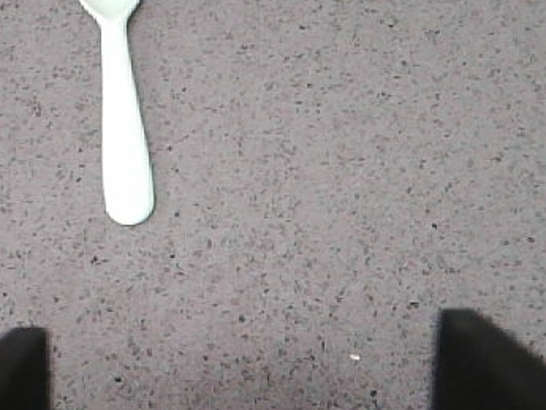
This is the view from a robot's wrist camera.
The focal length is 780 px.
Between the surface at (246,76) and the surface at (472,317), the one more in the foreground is the surface at (472,317).
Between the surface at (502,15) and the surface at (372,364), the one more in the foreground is the surface at (372,364).
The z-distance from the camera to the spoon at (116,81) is 35.8 centimeters.
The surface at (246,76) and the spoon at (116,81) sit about 6.2 centimeters from each other.
